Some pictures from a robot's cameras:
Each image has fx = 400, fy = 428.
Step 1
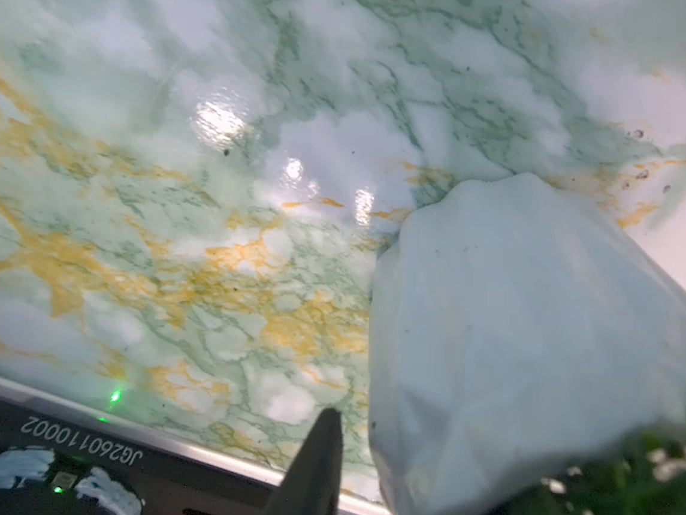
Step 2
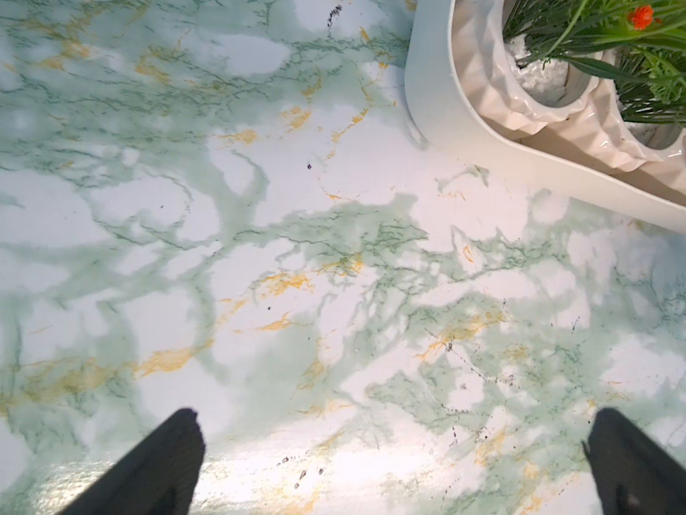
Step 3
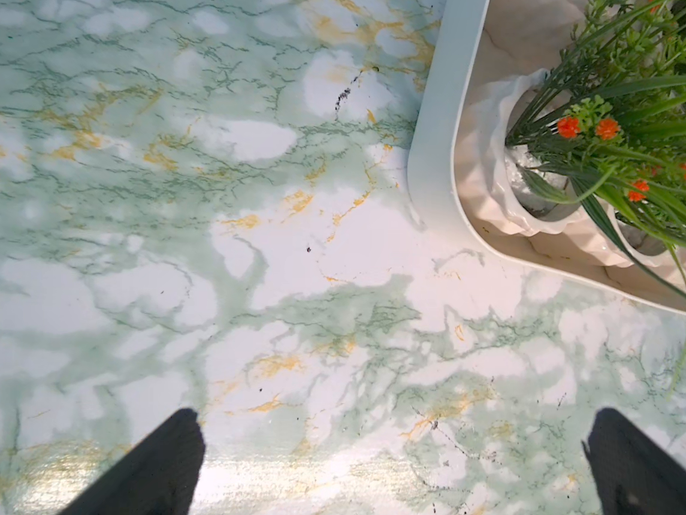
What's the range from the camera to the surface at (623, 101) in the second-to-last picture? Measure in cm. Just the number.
23
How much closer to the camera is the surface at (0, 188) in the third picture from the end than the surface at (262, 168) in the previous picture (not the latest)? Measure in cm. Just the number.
11
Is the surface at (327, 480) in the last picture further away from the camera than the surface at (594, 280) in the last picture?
yes
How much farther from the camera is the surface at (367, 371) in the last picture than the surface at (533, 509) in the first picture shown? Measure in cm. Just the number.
21
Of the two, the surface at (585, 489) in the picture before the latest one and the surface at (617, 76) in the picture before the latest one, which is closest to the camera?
surface at (617, 76) in the picture before the latest one
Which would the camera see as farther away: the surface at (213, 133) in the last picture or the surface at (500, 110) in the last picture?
surface at (213, 133) in the last picture
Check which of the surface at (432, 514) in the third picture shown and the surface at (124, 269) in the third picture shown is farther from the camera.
surface at (432, 514) in the third picture shown
